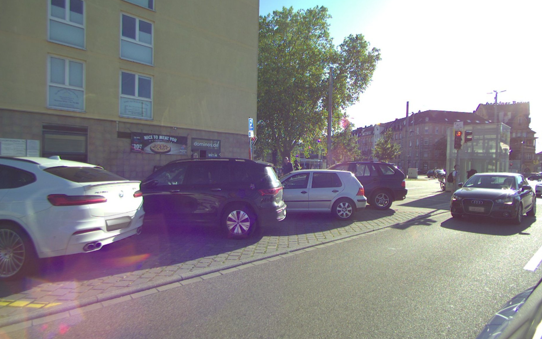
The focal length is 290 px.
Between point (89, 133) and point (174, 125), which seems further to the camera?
point (174, 125)

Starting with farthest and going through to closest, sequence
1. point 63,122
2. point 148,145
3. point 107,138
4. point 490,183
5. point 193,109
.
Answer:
point 193,109
point 148,145
point 107,138
point 63,122
point 490,183

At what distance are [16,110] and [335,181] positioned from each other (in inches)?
502

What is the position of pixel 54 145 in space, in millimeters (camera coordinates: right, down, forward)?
(-9346, -1011, 12588)

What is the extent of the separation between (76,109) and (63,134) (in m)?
1.21

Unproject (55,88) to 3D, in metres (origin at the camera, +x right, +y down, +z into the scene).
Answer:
(-9.29, -3.37, 12.54)

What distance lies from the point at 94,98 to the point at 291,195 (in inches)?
421

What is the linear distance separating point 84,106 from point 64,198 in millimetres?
11363

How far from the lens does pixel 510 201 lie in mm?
8742

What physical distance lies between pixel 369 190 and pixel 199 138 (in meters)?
10.4

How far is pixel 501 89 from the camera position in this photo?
46215mm

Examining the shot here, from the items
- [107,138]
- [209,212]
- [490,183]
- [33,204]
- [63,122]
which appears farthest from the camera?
[107,138]

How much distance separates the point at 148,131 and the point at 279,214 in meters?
9.62

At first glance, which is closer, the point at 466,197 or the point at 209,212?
the point at 209,212

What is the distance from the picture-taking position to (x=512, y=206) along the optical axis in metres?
7.89

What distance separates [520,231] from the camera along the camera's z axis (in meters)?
6.88

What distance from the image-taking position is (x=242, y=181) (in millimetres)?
6192

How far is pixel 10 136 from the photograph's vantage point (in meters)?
11.6

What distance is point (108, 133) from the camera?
13.8m

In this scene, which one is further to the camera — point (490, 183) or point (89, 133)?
point (89, 133)

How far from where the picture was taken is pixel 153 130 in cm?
1517

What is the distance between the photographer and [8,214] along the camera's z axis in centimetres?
377

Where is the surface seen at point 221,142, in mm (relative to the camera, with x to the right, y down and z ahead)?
(-3052, -1613, 17849)
